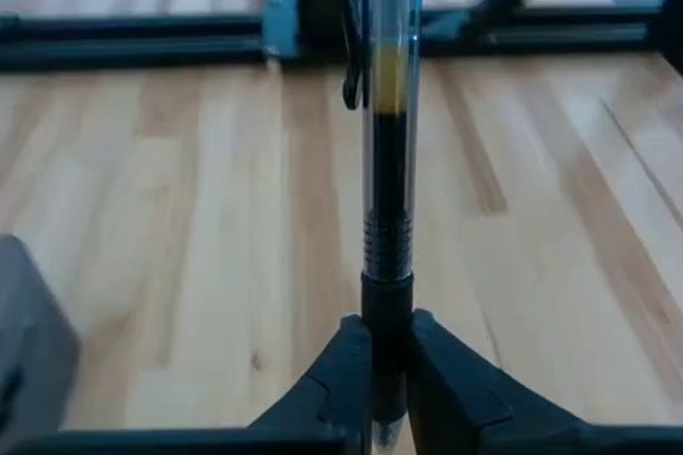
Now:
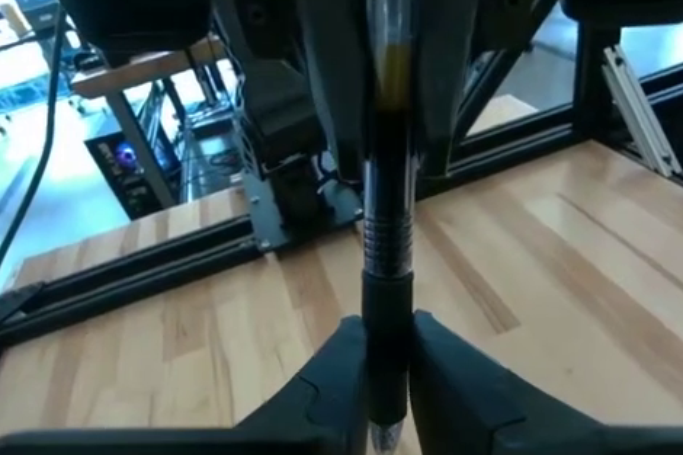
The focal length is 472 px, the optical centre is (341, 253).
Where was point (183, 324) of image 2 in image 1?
[162, 108]
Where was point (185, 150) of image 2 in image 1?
out of view
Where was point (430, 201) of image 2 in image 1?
[461, 60]
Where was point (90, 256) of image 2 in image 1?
[77, 3]
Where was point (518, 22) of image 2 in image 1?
moved
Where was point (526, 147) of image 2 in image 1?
[588, 38]
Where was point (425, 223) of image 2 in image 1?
[449, 83]
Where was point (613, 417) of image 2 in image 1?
[564, 322]
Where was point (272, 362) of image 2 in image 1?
[244, 172]
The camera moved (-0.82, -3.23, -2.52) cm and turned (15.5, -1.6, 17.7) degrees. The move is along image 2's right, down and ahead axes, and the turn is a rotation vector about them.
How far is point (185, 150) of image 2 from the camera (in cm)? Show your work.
Match in image 1: out of view, so can't triangulate
Depth ≈ 267.0 cm
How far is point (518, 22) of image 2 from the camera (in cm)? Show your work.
Match in image 1: it moved, so can't triangulate
Depth ≈ 13.0 cm
